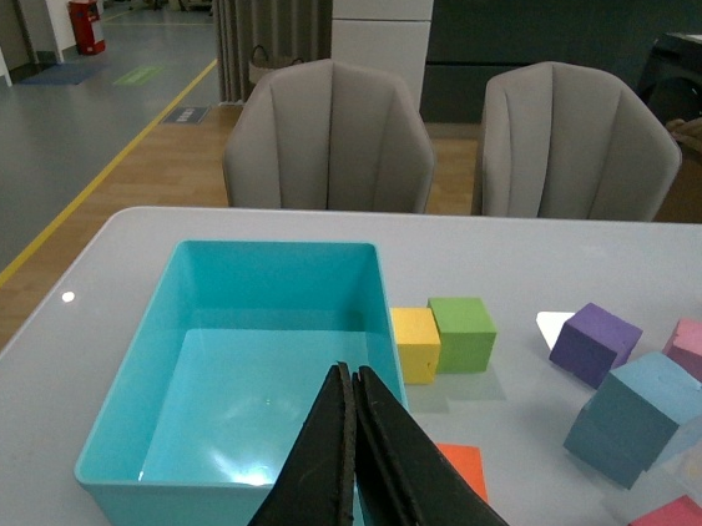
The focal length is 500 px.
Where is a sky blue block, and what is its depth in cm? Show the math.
Position in the image: (645, 404)
Endpoints: (611, 371), (692, 443)
Size in the image = √((692 − 611)² + (443 − 371)²) = 108 px
Real size ≈ 8.3 cm
Depth = focal length × real size / size in the image = 500 × 8.3 / 108 = 38.4 cm
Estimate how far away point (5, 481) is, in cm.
44.8
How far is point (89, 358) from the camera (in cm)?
57.9
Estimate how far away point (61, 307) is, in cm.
65.9
